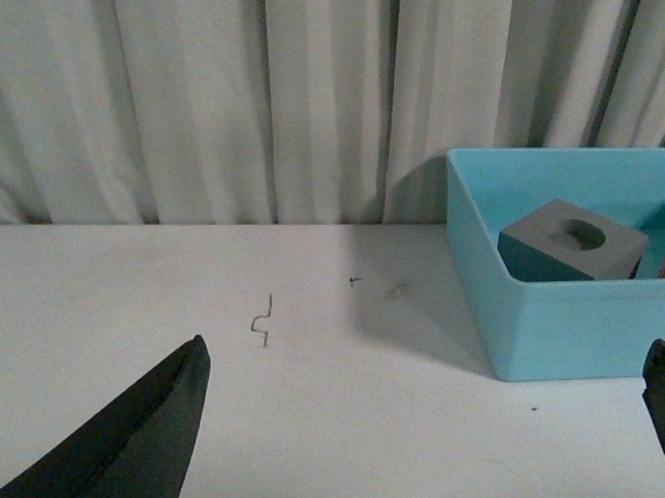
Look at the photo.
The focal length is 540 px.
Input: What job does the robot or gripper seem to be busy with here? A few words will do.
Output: Possibly moving objects into or out of a bin
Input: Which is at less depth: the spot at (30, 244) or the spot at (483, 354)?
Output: The spot at (483, 354).
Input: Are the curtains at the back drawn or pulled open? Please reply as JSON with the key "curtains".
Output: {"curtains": "drawn"}
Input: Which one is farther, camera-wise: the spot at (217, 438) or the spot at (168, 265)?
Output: The spot at (168, 265).
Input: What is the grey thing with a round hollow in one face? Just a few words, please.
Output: A grey block with a round recess
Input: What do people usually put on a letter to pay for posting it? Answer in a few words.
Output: A postage stamp
